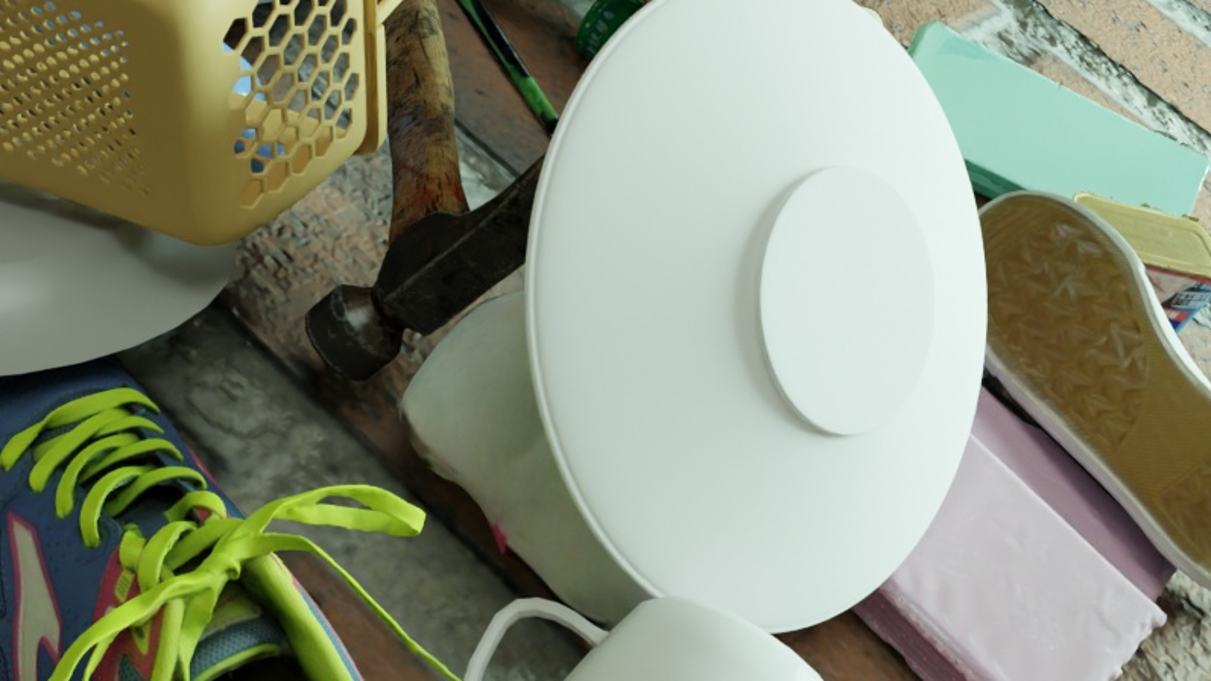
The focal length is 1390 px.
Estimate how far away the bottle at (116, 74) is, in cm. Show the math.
Edges: (79, 79), (266, 79)
Physical size ≈ 7.5 cm
Size in the image = 266 - 79 = 187 px
Distance from the camera = focal length × physical size / size in the image = 1390 × 7.5 / 187 = 55.7 cm
